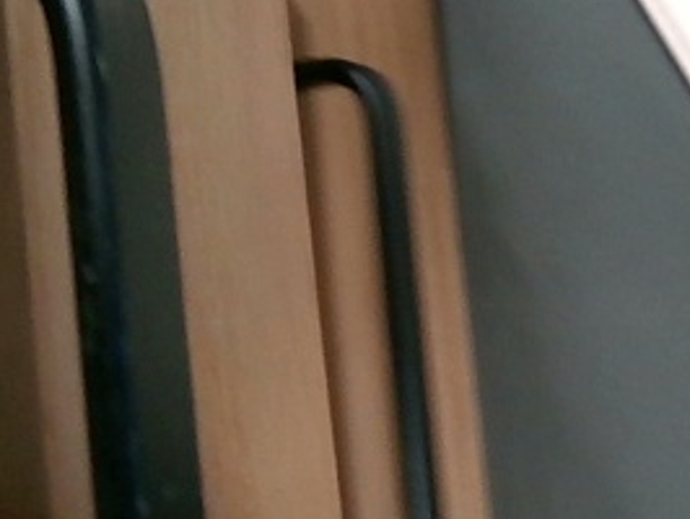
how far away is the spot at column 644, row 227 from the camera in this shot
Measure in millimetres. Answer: 367mm.
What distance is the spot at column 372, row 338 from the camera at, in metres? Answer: Around 0.279m.
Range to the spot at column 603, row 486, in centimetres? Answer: Its depth is about 38.3cm.
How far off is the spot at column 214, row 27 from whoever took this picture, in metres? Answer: I'd estimate 0.230m.
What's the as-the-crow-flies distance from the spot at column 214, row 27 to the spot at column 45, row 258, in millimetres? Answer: 76mm or so.
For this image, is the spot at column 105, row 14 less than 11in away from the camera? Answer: yes
